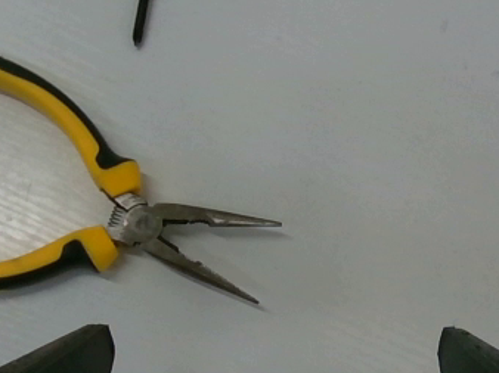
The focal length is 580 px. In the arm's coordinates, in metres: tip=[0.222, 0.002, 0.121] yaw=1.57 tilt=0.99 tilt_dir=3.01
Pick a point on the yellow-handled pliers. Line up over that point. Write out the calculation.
Yellow-handled pliers: at (136, 223)
Spot straight below the gripper: (230, 336)
Error right in the image ≈ -0.041 m
Error up in the image ≈ 0.047 m
Image right, in the arm's axes = (cos(yaw), sin(yaw)) = (cos(1.57), sin(1.57)) = (0.001, 1.000)
Image up, in the arm's axes = (-sin(yaw), cos(yaw)) = (-1.000, 0.001)
Move = error right * image right + error up * image up = -0.041 * (0.001, 1.000) + 0.047 * (-1.000, 0.001) = (-0.047, -0.041) m
Goal = tip + move = (0.222, 0.002) + (-0.047, -0.041) = (0.175, -0.039) m
Distance to move = sqrt((-0.047)^2 + (-0.041)^2) = 0.062 m
Lined up before the move (within 0.02 m)? 0.062 >= 0.02, so no
